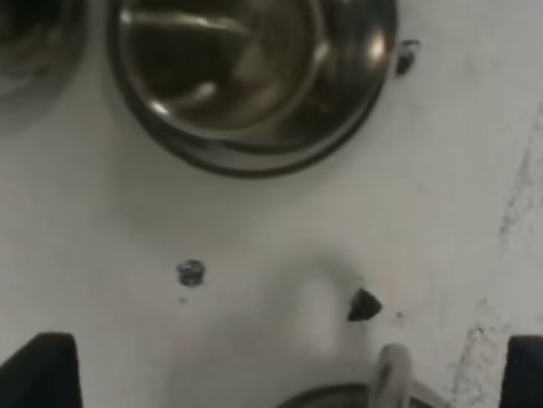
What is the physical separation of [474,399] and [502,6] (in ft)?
0.416

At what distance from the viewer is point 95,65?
0.258m

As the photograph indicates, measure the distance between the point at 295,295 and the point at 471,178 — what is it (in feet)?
0.233

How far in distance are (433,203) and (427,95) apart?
0.034m

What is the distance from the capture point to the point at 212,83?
9.31 inches

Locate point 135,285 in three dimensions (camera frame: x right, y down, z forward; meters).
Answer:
(-0.049, 0.029, 0.275)

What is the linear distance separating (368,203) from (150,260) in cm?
8.1

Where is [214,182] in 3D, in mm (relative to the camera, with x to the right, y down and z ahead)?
(-19, -7, 258)

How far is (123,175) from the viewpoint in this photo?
265mm

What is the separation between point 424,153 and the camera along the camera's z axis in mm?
239

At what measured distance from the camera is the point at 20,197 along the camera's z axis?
27.7 cm

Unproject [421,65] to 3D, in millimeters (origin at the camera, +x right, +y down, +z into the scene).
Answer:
(46, -43, 233)

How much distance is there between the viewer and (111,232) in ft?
0.892

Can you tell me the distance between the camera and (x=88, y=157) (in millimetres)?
267

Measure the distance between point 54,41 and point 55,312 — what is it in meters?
0.100

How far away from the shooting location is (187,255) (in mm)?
267

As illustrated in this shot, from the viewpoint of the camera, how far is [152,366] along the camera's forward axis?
11.07 inches

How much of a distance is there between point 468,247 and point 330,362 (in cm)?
6.2
